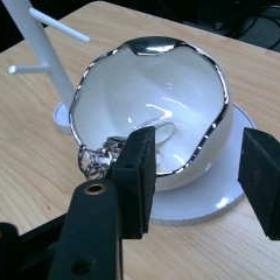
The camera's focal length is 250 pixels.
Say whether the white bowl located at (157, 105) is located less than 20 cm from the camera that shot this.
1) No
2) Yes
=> 1
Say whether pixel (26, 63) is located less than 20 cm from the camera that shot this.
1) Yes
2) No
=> 2
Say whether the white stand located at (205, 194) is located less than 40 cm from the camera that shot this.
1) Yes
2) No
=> 1
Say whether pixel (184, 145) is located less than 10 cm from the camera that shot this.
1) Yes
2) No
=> 2
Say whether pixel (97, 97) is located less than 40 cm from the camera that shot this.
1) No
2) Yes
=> 2
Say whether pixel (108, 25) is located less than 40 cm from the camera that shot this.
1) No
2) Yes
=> 1
